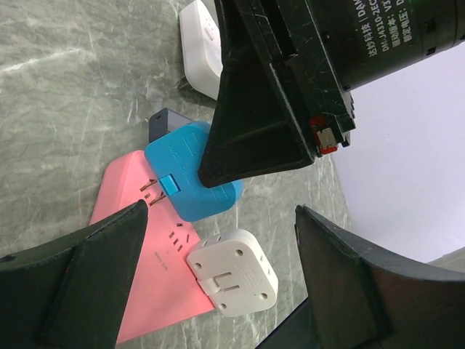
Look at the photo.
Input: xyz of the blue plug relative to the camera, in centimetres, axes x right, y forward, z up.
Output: (-4.0, 19.4, 1.3)
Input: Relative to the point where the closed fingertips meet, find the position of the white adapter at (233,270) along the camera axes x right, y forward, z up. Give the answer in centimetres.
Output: (0.7, 5.6, -5.0)
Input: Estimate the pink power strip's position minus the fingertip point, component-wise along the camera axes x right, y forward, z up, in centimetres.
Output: (-3.7, 4.2, -6.3)
